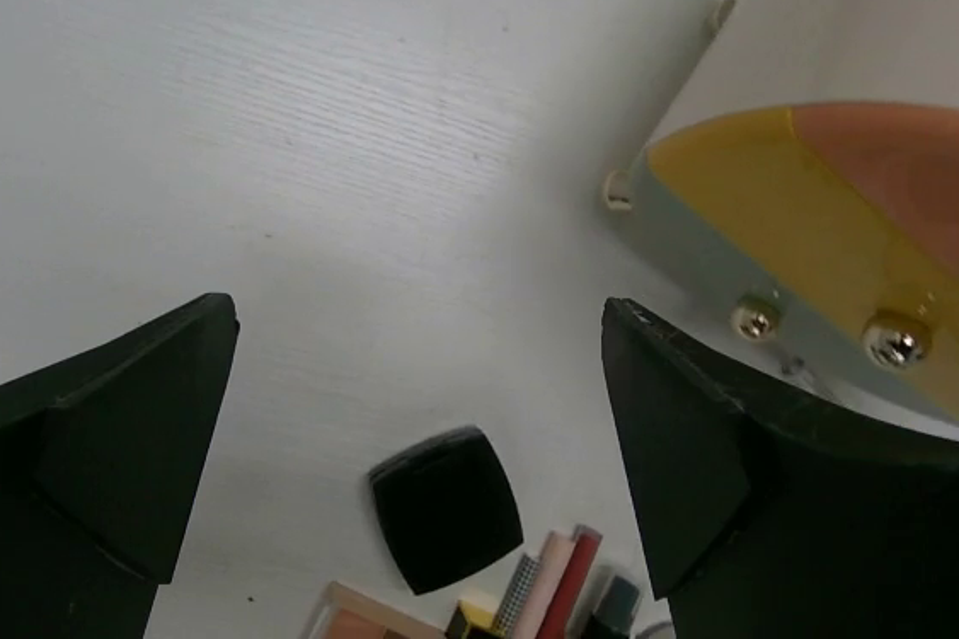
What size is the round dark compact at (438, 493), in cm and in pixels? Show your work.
Physical span ≈ 7.0 cm
Edges: (417, 446), (474, 571)
Span in the image = √((474 - 417)² + (571 - 446)²) = 137 px
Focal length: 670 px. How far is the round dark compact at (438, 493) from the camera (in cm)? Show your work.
Distance = focal length × physical span / span in the image = 670 × 7.0 / 137 = 34.2 cm
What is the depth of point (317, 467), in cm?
33.8
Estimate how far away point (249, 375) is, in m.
0.333
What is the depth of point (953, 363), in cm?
25.6
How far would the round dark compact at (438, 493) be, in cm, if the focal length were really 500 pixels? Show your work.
Distance = focal length × physical span / span in the image = 500 × 7.0 / 137 = 25.5 cm
